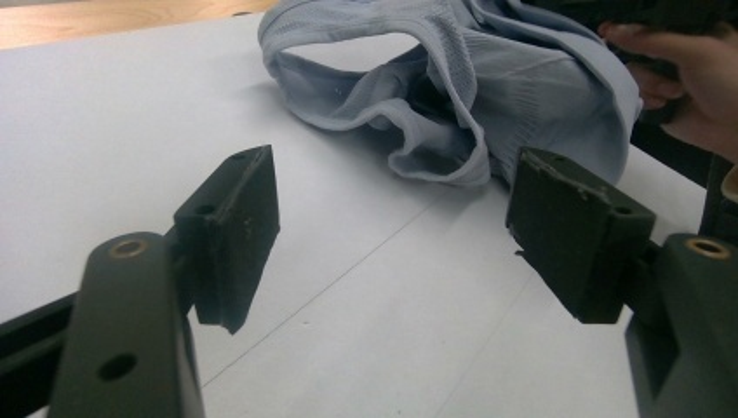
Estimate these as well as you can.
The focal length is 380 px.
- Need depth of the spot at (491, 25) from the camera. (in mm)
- About 290mm from the camera.
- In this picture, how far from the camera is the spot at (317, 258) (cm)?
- I'd estimate 24.2cm.
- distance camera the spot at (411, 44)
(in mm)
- About 482mm from the camera.
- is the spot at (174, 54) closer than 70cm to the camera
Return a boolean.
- True
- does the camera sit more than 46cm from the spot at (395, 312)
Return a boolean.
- False
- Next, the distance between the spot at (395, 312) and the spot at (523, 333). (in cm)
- That's roughly 9.0cm.
